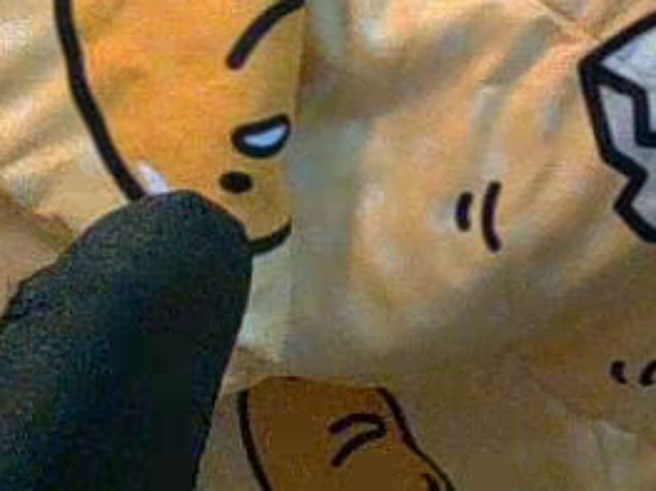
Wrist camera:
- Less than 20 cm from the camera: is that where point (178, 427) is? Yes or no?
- Yes
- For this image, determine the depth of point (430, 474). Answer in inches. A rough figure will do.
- 23 in
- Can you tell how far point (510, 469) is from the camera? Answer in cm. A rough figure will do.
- 54 cm
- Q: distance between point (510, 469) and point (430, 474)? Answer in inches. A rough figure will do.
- 2 in
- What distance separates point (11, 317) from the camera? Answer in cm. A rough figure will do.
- 8 cm
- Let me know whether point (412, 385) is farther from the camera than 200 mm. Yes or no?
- Yes
